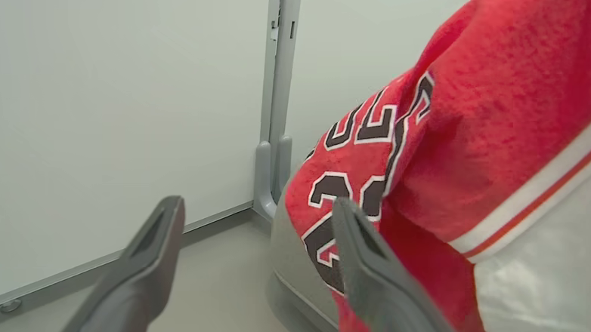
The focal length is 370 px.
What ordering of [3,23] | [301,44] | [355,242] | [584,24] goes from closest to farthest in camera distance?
[355,242] < [584,24] < [3,23] < [301,44]

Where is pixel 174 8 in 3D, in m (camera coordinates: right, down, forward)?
(-0.201, -0.266, 0.607)

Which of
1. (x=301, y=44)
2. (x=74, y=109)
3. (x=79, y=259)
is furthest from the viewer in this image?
(x=301, y=44)

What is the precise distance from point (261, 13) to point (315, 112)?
0.308 metres

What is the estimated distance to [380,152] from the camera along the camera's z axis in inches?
6.98

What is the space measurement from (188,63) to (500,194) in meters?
0.603

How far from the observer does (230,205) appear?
886mm

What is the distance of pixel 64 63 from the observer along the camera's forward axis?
0.513 metres

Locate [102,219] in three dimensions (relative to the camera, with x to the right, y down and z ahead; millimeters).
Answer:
(-363, 99, 651)

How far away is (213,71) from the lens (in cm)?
70.8

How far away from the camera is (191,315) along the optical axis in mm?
687

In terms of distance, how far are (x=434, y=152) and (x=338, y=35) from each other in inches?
31.42

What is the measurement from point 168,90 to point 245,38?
190 mm

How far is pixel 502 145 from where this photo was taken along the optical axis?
17.1cm

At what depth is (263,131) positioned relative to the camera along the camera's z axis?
86.8 centimetres

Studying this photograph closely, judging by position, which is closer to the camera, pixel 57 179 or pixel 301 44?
pixel 57 179

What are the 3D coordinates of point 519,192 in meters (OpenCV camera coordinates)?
(0.097, 0.011, 0.170)

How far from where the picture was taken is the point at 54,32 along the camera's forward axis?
1.606 feet

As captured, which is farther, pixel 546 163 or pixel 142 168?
pixel 142 168

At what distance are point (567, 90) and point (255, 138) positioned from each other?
0.722 meters

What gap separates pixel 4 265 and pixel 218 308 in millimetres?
394

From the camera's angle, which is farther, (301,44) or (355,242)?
(301,44)

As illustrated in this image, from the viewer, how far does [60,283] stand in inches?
27.63
